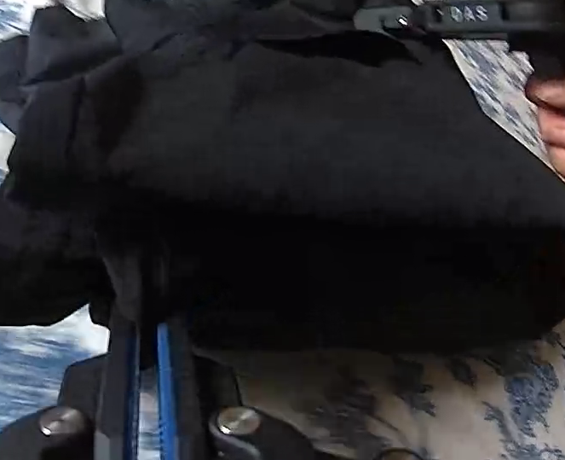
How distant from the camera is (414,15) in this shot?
0.261 metres

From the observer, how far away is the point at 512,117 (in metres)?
0.554

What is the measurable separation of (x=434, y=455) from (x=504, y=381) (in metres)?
0.069

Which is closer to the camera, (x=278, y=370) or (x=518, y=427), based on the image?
(x=278, y=370)

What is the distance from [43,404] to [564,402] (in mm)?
243

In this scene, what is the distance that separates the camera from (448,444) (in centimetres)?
18.8

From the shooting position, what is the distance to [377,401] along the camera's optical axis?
0.632ft

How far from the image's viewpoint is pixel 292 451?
0.076m

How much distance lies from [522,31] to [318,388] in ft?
0.631

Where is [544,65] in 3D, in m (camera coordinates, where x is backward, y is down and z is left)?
(-0.249, -0.082, -0.147)

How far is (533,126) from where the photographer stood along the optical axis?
56.3 centimetres

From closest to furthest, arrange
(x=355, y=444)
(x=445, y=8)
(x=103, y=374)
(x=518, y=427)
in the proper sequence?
(x=103, y=374)
(x=355, y=444)
(x=518, y=427)
(x=445, y=8)

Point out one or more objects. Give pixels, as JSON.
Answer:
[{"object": "black garment", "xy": [289, 160]}]

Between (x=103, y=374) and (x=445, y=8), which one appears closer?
(x=103, y=374)

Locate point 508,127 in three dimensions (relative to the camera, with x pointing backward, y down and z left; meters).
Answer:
(-0.522, -0.101, -0.249)

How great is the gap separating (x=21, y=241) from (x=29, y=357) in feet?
0.207

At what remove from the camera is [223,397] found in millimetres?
90

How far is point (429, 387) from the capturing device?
0.208m
